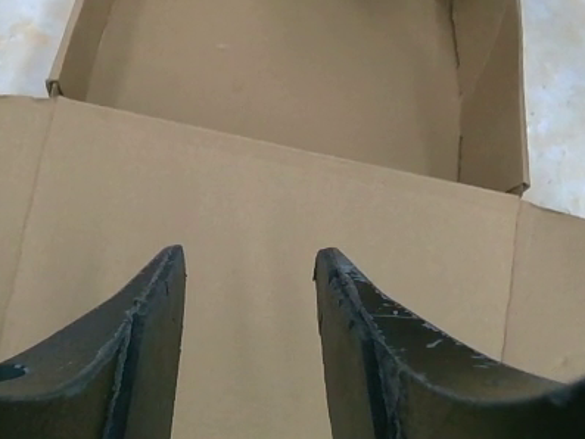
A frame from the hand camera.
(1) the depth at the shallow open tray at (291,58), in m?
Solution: 0.389 m
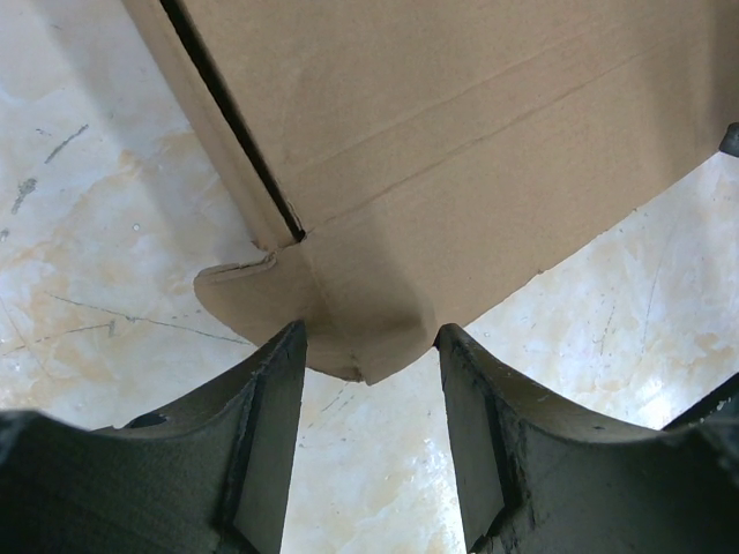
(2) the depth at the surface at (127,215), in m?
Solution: 0.170 m
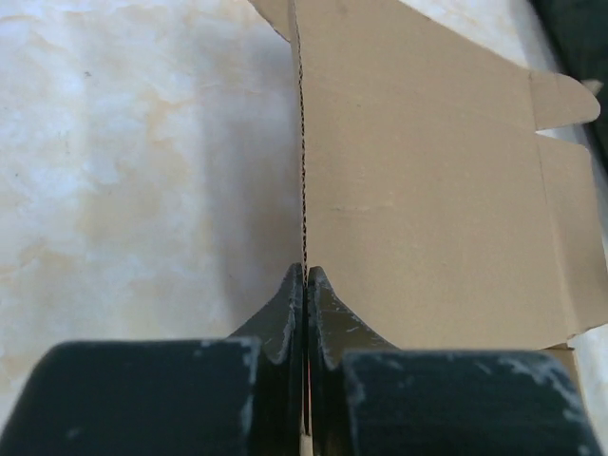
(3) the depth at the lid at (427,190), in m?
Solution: 0.238 m
